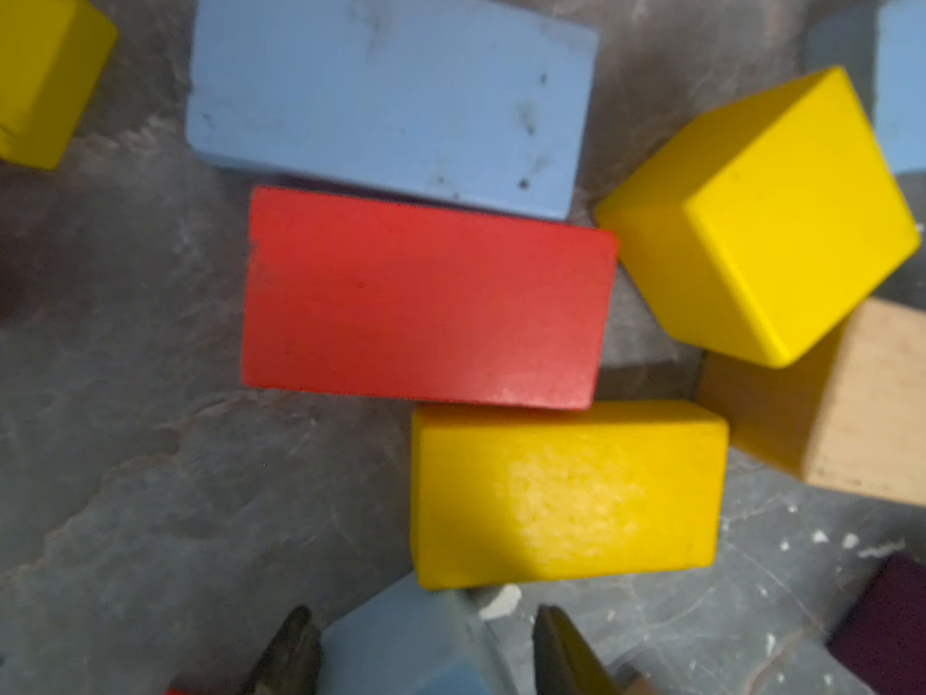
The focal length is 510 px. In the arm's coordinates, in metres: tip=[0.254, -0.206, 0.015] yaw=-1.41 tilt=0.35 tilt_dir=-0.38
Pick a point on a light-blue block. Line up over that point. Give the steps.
Light-blue block: at (411, 687)
Spot straight below the gripper: (425, 614)
Offset right in the image ≈ -0.006 m
Offset up in the image ≈ 0.003 m
Image right, in the arm's axes = (cos(yaw), sin(yaw)) = (cos(-1.41), sin(-1.41)) = (0.160, -0.987)
Image up, in the arm's axes = (-sin(yaw), cos(yaw)) = (0.987, 0.160)
Move = offset right · image right + offset up · image up = -0.006 · (0.160, -0.987) + 0.003 · (0.987, 0.160) = (0.002, 0.006) m
New position = tip + move = (0.254, -0.206) + (0.002, 0.006) = (0.256, -0.200) m
Length of the move = √(0.002² + 0.006²) = 0.006 m
Lined up before moving (within 0.02 m)? 0.006 < 0.02, so yes
